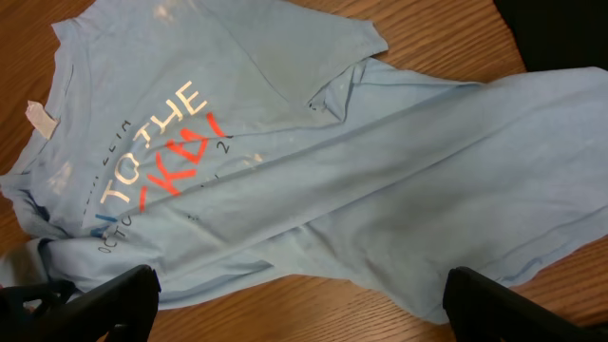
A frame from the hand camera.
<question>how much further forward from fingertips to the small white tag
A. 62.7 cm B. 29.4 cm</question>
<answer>B</answer>
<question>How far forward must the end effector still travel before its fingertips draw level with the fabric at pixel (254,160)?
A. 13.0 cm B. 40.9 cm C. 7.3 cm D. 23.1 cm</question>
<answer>D</answer>
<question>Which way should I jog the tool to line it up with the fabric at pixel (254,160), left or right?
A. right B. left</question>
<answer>B</answer>
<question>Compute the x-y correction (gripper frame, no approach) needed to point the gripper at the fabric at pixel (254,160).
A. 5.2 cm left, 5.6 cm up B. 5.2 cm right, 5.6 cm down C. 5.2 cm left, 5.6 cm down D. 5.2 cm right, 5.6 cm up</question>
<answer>C</answer>
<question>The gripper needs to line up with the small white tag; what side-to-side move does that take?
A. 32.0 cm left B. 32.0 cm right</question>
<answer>A</answer>
